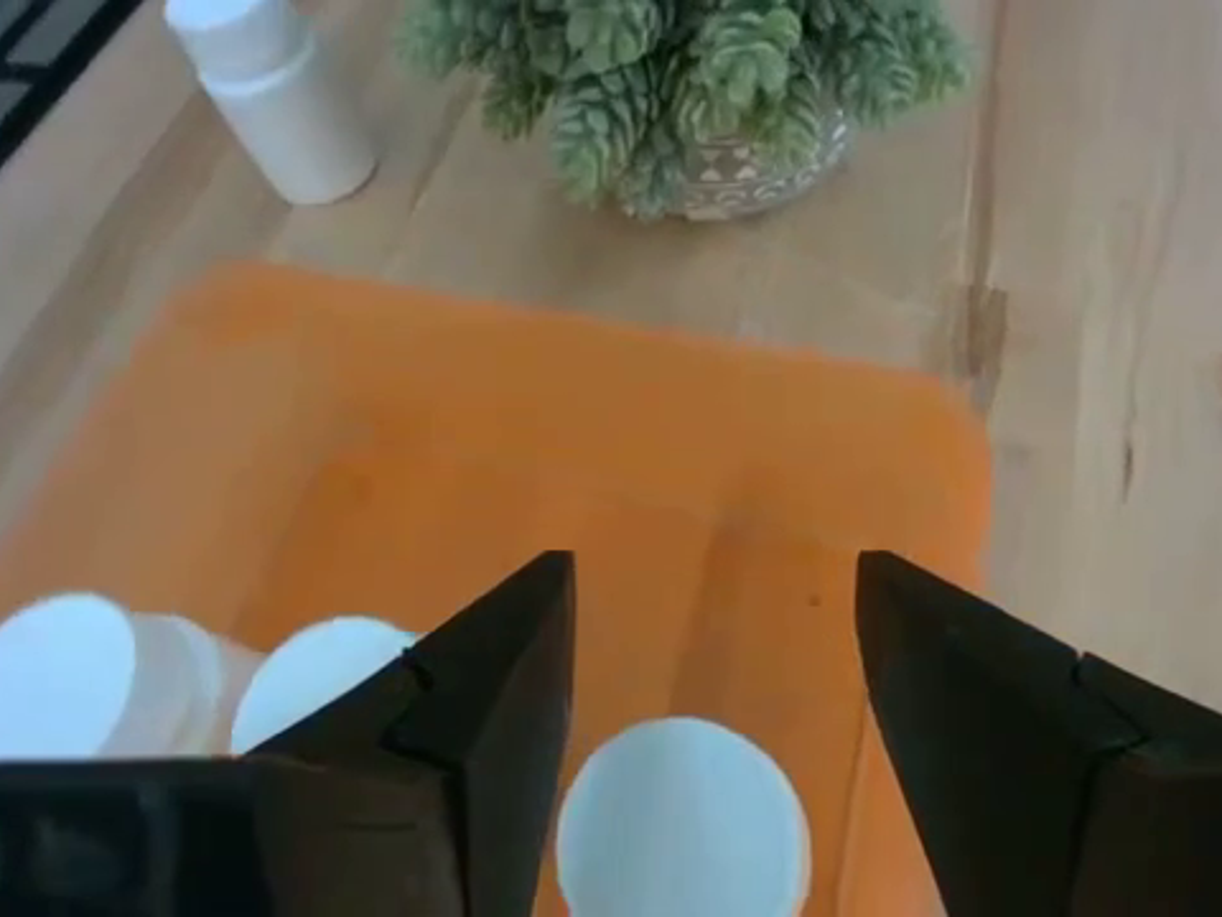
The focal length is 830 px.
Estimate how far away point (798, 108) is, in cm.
18.9
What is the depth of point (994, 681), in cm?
7.3
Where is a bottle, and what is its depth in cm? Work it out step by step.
Location: (306, 100)
Edges: (225, 116), (323, 61)
Size in pixels = √((323 - 225)² + (116 - 61)²) = 112 px
Actual size ≈ 3.6 cm
Distance = focal length × actual size / size in pixels = 830 × 3.6 / 112 = 26.7 cm
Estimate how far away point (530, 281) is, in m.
0.268
